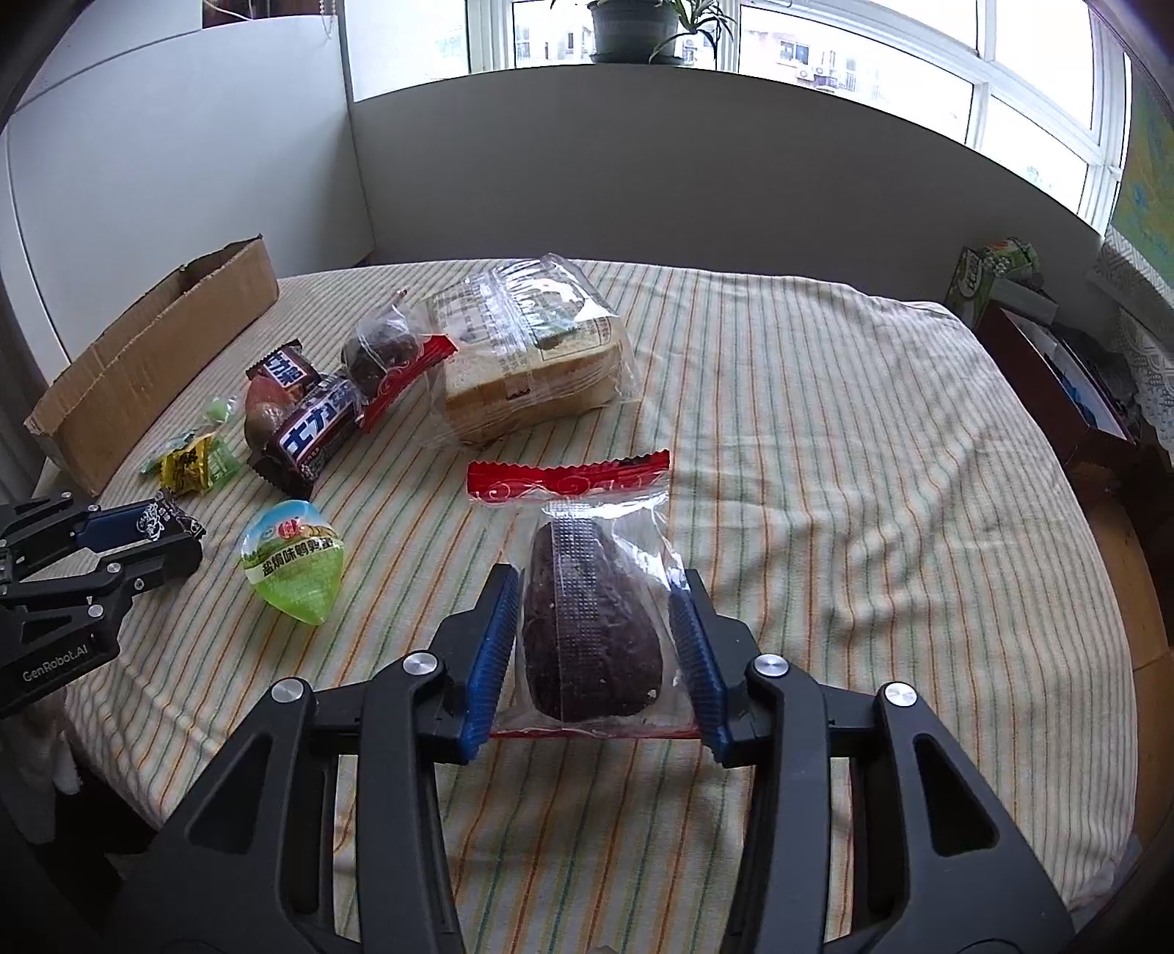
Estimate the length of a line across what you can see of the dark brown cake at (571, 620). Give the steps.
Physical size ≈ 2.8 cm
Opposite edges: (522, 626), (647, 611)
Apparent size = √((647 - 522)² + (626 - 611)²) = 126 px
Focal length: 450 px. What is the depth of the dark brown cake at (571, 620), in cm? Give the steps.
Depth = focal length × physical size / apparent size = 450 × 2.8 / 126 = 10.0 cm
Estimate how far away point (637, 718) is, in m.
0.09
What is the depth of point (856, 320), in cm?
26.1
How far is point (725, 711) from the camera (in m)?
0.07
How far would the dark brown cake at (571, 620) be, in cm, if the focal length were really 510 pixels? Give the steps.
Depth = focal length × physical size / apparent size = 510 × 2.8 / 126 = 11.3 cm
